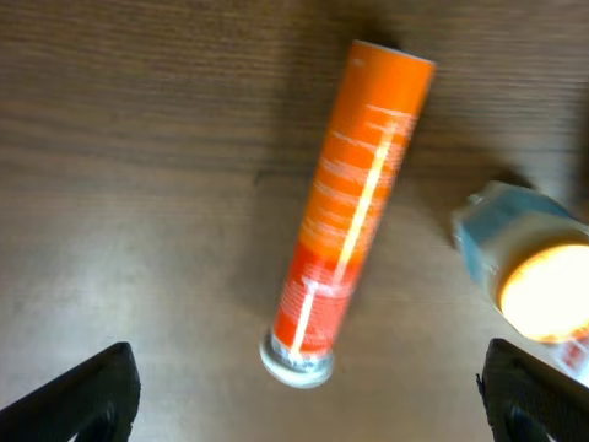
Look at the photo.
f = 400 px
[INFO] lateral and vertical gripper move to the orange tube seen at (388, 75): Right 2.3 cm, then up 5.9 cm
[INFO] the orange tube seen at (388, 75) depth along approach from the jaw tips: 5.6 cm
